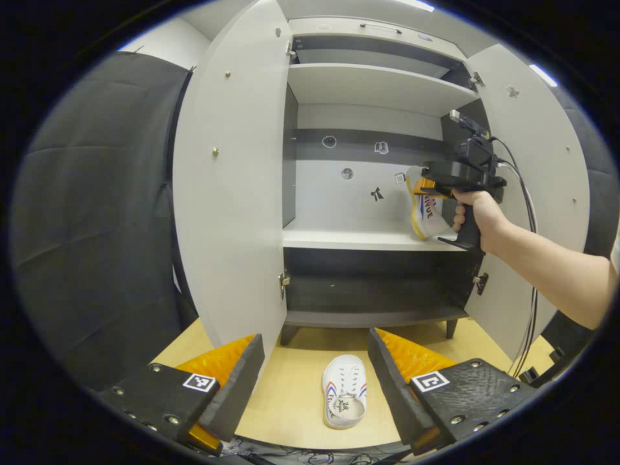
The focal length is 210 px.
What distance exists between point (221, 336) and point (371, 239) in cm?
30.5

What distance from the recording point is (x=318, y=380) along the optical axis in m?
0.355

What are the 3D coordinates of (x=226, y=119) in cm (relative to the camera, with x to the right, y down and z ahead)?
(-8.4, -12.7, 16.4)

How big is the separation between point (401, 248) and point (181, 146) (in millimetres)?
362

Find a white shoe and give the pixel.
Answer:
(345, 391)

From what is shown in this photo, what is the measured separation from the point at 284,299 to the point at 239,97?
42.7cm

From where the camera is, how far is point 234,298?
0.209 m

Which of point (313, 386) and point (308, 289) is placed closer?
point (313, 386)

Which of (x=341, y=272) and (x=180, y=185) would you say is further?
(x=341, y=272)

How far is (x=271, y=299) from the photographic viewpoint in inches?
13.50

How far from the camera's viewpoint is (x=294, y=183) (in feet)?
1.959

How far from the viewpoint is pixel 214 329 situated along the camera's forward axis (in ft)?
0.530

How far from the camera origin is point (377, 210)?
0.630 m

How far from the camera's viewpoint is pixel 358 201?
62.6 cm

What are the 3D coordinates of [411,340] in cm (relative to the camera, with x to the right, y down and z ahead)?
(28.7, 35.1, 46.2)

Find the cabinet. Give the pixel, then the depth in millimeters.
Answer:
[367,240], 366 millimeters

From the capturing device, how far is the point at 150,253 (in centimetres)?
64.8

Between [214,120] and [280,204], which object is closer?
[214,120]

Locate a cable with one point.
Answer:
[531, 212]

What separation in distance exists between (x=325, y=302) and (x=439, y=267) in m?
0.417
